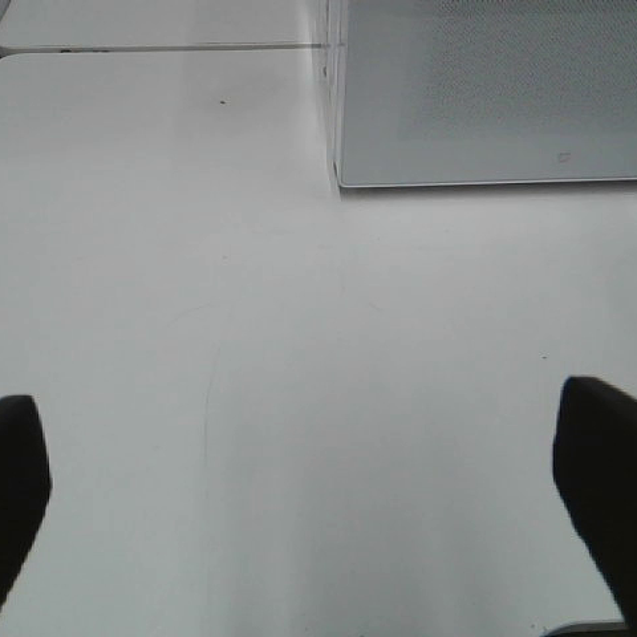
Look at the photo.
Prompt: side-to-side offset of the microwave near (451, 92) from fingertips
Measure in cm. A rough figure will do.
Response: 11 cm to the right

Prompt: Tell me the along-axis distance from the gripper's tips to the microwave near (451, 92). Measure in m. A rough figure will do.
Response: about 0.37 m

